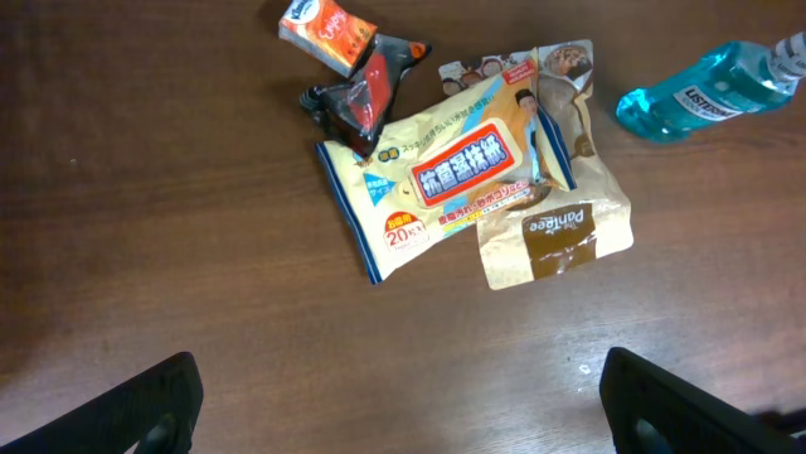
If the blue mouthwash bottle seen at column 743, row 80 got shoved toward the small orange packet seen at column 323, row 30, would it move to the right from the camera's view?
no

If the photo were cut along a vertical line running between the blue mouthwash bottle seen at column 743, row 80 and the small orange packet seen at column 323, row 30, which piece would hold the small orange packet seen at column 323, row 30, the left or right one?
left

